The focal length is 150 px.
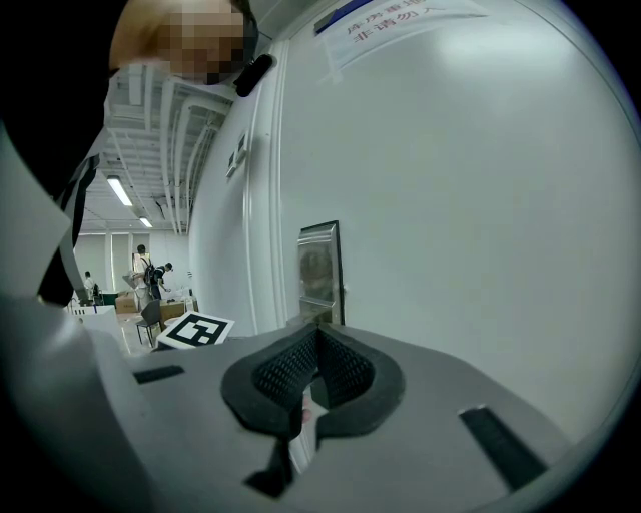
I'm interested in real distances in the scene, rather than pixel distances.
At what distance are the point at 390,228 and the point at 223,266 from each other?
66.2cm

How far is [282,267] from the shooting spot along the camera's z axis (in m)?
0.270

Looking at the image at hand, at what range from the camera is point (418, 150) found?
117 mm

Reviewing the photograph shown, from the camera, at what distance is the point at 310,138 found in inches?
8.45

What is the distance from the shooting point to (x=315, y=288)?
0.203 meters

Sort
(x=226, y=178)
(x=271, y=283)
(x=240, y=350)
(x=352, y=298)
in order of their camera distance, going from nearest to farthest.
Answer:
(x=240, y=350), (x=352, y=298), (x=271, y=283), (x=226, y=178)

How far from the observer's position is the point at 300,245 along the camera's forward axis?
223 millimetres

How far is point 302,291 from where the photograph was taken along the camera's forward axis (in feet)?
0.720

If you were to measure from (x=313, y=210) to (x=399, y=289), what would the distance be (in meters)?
0.151

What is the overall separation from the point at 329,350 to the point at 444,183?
16.1 centimetres

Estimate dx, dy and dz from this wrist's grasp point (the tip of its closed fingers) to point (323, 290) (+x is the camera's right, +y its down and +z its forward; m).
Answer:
(0.009, -0.004, 0.088)

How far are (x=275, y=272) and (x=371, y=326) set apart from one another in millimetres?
193

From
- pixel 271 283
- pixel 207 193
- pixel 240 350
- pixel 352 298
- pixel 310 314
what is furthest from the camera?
pixel 207 193

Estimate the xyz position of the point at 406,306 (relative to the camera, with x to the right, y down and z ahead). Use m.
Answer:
(0.084, 0.053, 0.134)

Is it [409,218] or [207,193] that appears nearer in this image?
[409,218]

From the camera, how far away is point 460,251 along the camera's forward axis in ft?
0.332

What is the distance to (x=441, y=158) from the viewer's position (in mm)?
104

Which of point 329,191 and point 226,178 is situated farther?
point 226,178

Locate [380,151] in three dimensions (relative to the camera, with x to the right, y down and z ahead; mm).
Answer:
(65, -112, 143)

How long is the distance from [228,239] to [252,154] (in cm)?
32.5

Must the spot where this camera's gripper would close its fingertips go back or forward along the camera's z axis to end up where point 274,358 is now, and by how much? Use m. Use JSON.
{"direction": "back", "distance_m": 0.047}

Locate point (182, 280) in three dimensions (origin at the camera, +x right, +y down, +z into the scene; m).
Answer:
(-4.489, 0.897, 3.854)

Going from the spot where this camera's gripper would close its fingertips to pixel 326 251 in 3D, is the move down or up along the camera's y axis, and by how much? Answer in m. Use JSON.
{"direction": "up", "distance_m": 0.054}

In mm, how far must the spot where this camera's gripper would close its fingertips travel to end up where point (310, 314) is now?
108

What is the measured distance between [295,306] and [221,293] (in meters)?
0.611

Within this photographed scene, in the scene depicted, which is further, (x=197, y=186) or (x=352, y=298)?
(x=197, y=186)

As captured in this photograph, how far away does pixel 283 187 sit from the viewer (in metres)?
0.265
